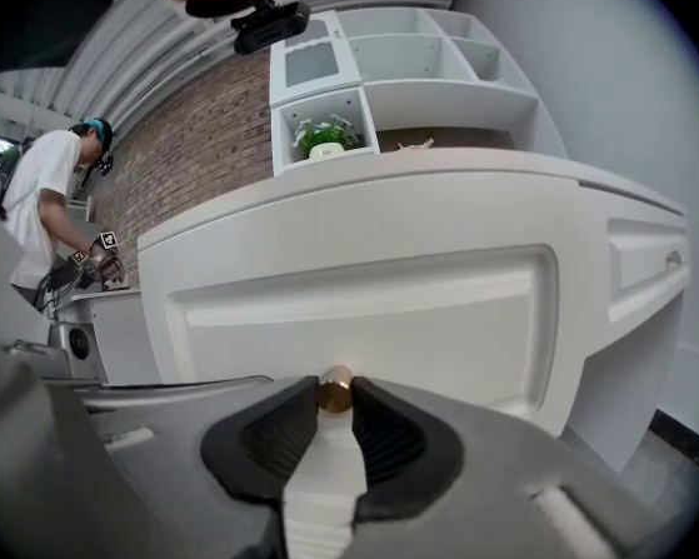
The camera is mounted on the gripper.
[request] How much distance separates the camera from the small brass knob @ (335,387)? Tell me briefly.
[reply] Close to 95 mm.
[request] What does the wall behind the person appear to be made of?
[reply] Brick.
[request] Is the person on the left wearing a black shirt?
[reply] No, the shirt is white.
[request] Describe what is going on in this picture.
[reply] A gripper with dark fingertips is at a small metallic knob on the front of a white piece of furniture. Above it are white shelves holding a potted plant. On the left, a person in a white shirt stands at a counter with a hand reaching over it.
[request] Need depth of pixel (495,175) from the camera. Tell me briefly.
[reply] That's 91 mm.
[request] The green plant @ (326,138) is how far from the camera? Tell me briefly.
[reply] 494 mm from the camera.
